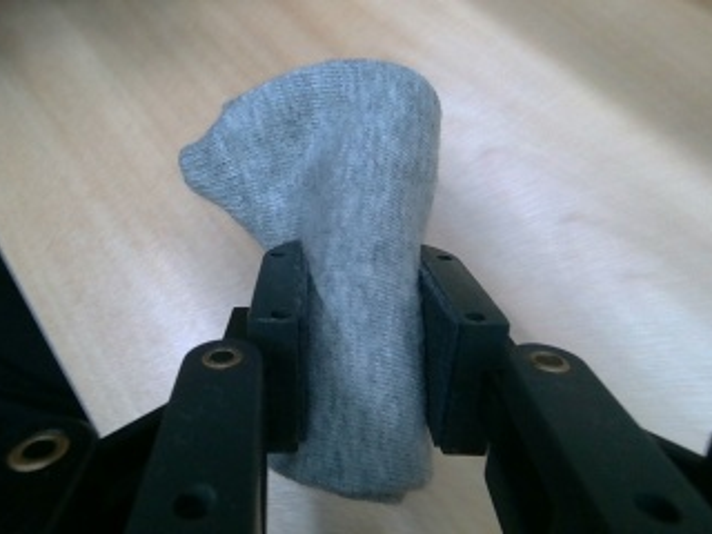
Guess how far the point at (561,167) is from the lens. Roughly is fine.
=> 0.14 m
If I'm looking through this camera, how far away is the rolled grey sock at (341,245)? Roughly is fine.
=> 0.09 m
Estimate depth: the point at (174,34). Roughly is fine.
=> 0.17 m
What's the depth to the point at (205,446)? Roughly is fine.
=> 0.05 m
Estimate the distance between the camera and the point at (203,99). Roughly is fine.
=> 0.16 m
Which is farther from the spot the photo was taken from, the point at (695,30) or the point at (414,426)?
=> The point at (695,30)
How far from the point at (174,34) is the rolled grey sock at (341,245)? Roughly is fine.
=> 0.13 m
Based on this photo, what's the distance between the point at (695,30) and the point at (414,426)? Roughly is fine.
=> 0.15 m
